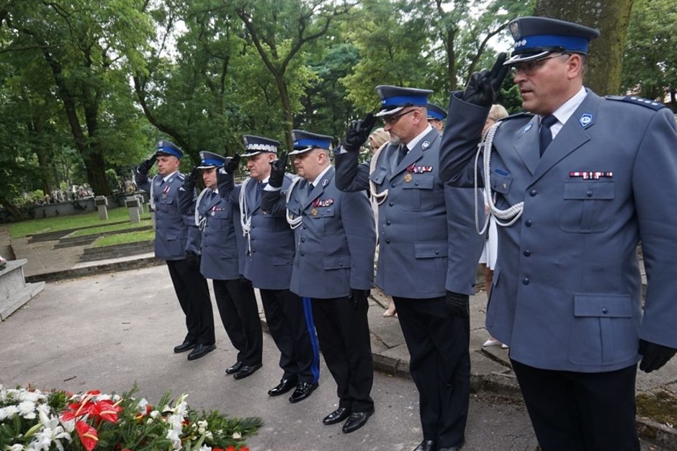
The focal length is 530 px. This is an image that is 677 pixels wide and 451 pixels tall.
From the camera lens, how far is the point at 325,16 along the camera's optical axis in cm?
2012

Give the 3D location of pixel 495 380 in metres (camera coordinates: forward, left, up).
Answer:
(3.75, -1.11, -1.09)

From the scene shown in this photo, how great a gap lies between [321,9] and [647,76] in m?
17.7

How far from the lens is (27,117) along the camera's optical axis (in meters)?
25.1

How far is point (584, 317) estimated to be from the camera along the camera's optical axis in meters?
1.87

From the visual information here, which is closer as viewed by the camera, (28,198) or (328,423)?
(328,423)

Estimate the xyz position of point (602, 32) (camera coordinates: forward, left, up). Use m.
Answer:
(4.43, -2.17, 1.59)

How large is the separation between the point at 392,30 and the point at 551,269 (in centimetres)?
2114

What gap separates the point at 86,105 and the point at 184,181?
69.0 feet

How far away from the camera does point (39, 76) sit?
2178cm

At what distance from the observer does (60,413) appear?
3.01 m

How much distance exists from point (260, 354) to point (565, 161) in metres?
3.58

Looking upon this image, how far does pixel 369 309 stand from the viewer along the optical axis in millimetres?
6022

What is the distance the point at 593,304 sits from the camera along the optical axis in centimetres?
186

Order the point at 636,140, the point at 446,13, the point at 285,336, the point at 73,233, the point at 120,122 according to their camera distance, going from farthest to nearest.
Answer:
the point at 120,122
the point at 446,13
the point at 73,233
the point at 285,336
the point at 636,140

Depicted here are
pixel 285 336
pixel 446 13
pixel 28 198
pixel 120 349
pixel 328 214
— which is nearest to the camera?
pixel 328 214

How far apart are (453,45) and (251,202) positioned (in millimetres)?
18833

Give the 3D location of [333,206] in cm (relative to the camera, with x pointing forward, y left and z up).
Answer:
(361, 3, 13)

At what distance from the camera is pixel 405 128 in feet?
9.89

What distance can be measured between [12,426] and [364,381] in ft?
7.04

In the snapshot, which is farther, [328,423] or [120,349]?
[120,349]

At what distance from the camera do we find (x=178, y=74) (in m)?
23.3

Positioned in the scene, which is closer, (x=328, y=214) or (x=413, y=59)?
(x=328, y=214)
